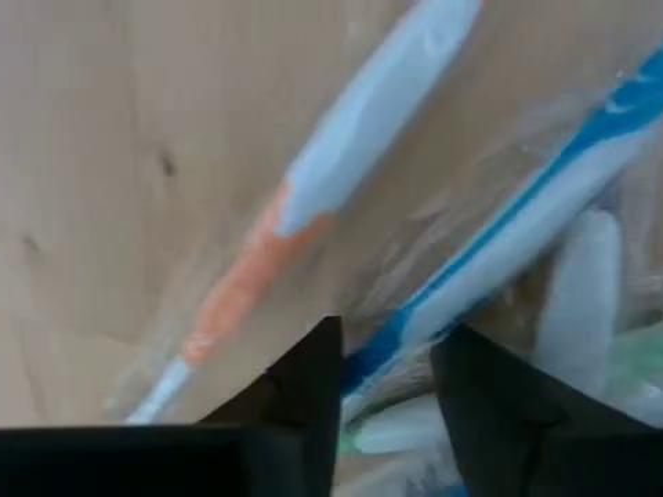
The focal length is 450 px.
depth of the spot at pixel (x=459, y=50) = 7.6 centimeters
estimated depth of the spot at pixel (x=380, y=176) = 8.7 centimeters
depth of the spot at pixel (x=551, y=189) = 7.5 centimeters
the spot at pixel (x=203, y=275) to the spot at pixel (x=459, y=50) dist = 7.5 centimeters
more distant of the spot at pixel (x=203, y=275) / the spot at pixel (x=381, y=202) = The spot at pixel (x=203, y=275)
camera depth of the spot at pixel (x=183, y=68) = 9.1 centimeters
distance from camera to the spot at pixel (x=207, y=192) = 10.1 centimeters
